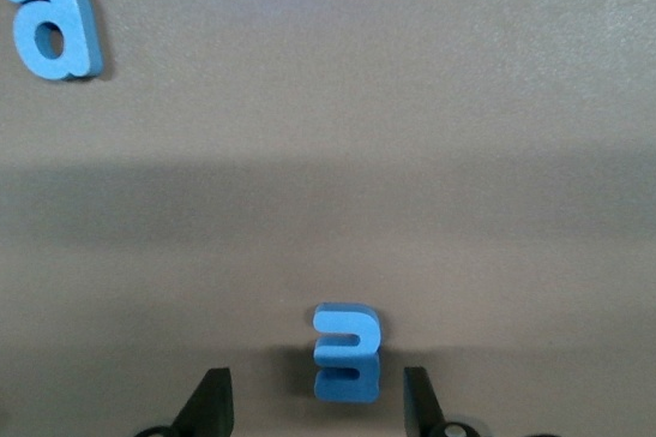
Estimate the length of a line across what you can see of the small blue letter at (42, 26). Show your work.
Physical size ~ 2.6 cm
Edge pixels: (14, 33), (92, 15)
Size in pixels = sqrt((92 - 14)**2 + (33 - 15)**2) = 80 px
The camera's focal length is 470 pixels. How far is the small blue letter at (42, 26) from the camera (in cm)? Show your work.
Depth = focal length * physical size / size in pixels = 470 * 2.6 / 80 = 15.3 cm
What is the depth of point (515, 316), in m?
0.169
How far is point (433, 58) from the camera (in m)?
0.151
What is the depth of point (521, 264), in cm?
16.5
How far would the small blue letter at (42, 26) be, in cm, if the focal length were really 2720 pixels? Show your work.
Depth = focal length * physical size / size in pixels = 2720 * 2.6 / 80 = 88.4 cm
